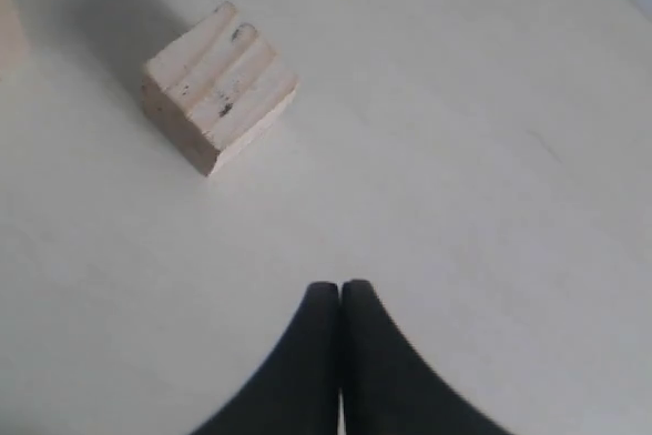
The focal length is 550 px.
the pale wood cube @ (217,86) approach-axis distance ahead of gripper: 12.8 cm
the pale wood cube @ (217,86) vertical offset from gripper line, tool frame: up by 2.6 cm
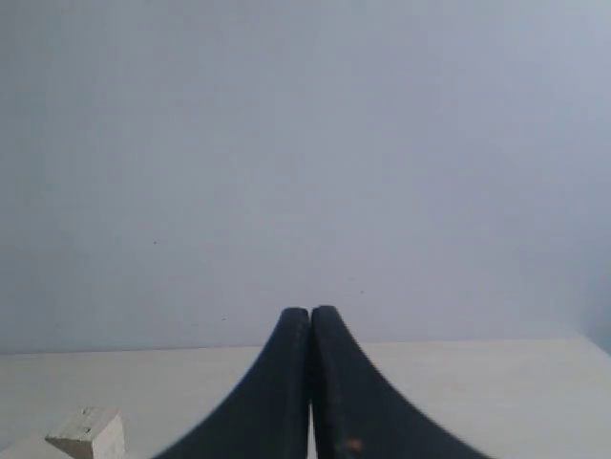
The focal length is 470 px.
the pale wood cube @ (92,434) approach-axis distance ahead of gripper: 24.0 cm
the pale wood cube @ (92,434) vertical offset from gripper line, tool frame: down by 27.2 cm
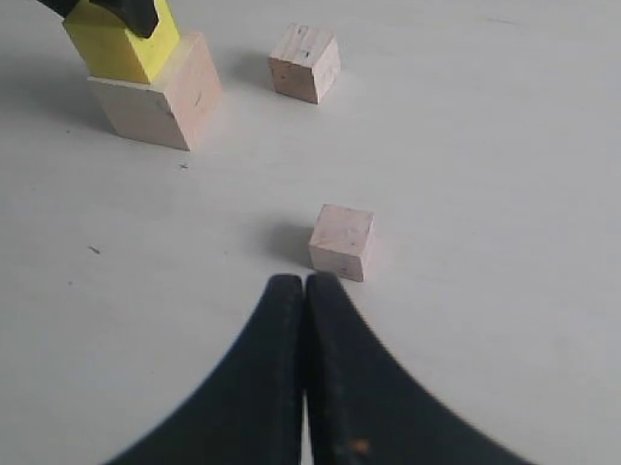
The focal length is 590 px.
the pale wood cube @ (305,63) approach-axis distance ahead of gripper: 43.0 cm
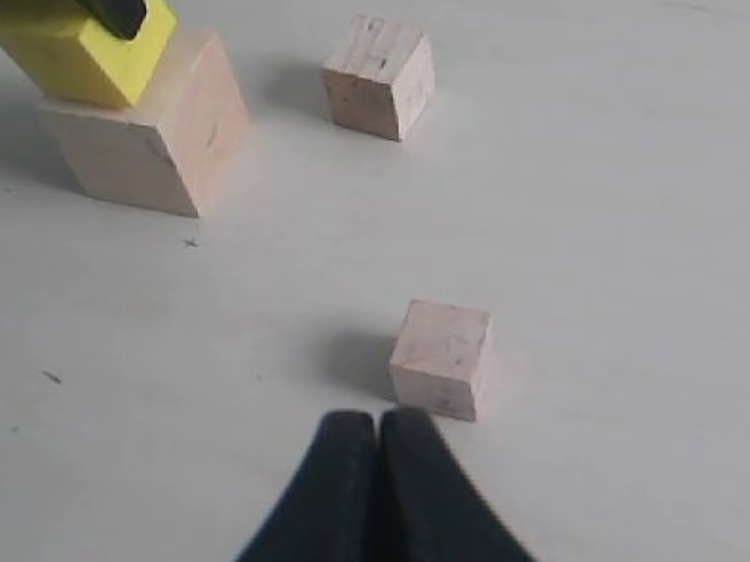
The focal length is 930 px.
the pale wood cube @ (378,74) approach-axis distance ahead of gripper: 43.2 cm
